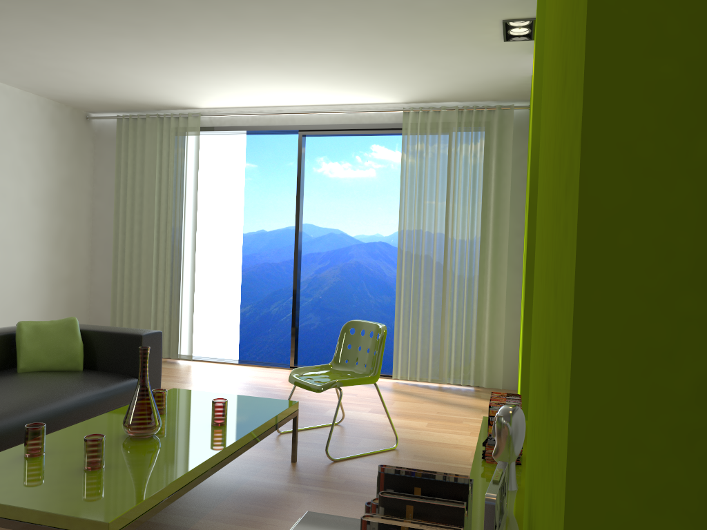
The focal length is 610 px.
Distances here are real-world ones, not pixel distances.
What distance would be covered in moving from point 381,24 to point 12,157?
3.91 m

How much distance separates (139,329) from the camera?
420 centimetres

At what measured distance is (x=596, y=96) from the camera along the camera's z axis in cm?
41

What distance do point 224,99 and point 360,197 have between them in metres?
6.63

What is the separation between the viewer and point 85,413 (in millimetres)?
3445

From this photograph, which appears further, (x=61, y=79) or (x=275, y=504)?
(x=61, y=79)

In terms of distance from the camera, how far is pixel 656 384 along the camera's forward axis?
1.33 ft

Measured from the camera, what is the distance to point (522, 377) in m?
3.23

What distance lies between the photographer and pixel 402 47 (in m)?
4.23

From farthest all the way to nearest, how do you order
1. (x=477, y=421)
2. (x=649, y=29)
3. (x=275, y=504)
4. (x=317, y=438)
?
(x=477, y=421), (x=317, y=438), (x=275, y=504), (x=649, y=29)

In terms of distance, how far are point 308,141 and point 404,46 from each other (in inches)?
328

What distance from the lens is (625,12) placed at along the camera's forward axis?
41cm

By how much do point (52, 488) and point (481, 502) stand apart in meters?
1.48

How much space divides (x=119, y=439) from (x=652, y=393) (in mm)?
2671

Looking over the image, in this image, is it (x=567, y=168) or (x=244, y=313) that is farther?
(x=244, y=313)

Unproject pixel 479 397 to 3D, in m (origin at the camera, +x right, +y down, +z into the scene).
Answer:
(1.09, 1.15, 5.29)

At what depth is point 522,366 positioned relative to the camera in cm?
323

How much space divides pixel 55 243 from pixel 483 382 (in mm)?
4511

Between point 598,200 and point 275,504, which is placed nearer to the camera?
point 598,200

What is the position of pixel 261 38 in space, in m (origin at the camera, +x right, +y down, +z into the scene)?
(-0.63, -1.54, 4.16)

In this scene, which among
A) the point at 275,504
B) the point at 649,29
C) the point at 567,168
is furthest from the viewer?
the point at 275,504

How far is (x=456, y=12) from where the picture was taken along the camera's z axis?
3575 mm

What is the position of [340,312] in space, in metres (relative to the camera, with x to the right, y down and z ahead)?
(-0.27, 0.97, 12.42)
